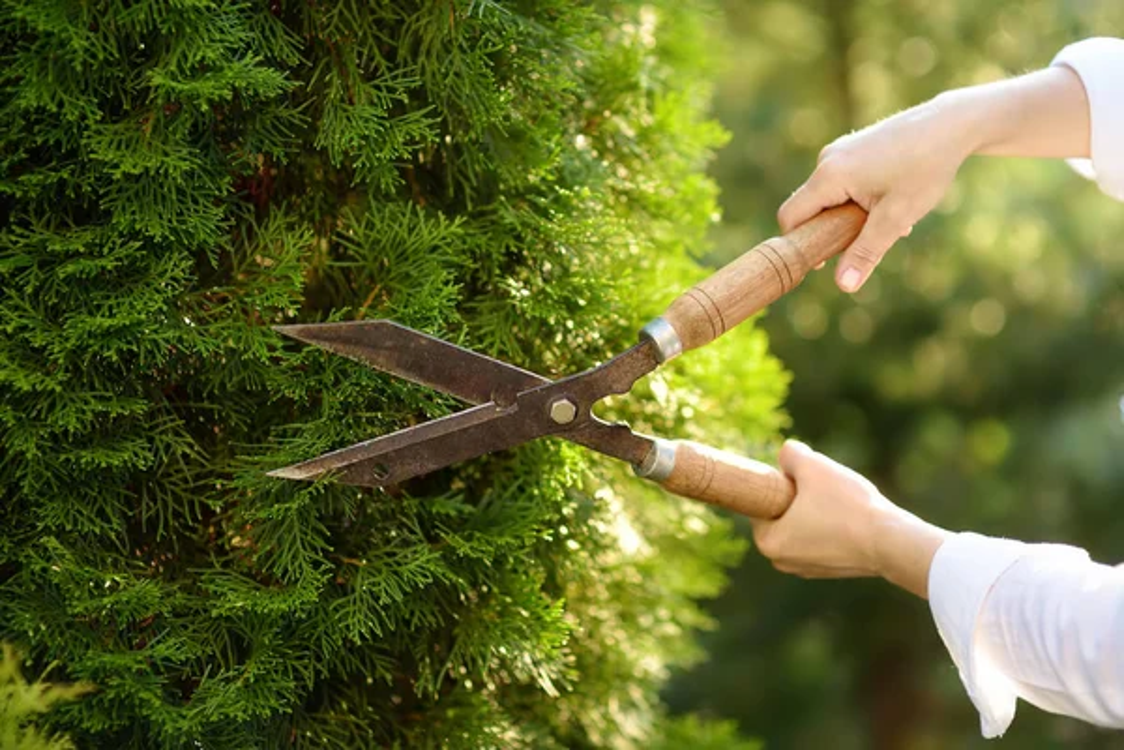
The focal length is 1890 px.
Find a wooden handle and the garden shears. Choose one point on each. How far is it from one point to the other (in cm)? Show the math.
Wooden handle: pixel (761, 276), depth ≈ 130.0 cm
Garden shears: pixel (574, 396), depth ≈ 129.8 cm
Gap across the image ≈ 15.3 cm
Depth gap = 130.0 − 129.8 = 0.2 cm
Total distance = √(gap across the image² + depth gap²) = √(15.3² + 0.2²) = 15.3 cm
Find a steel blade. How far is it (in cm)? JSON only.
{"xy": [495, 428], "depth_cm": 127.4}
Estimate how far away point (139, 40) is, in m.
1.21
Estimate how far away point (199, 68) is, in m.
1.21
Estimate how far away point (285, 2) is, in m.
1.27
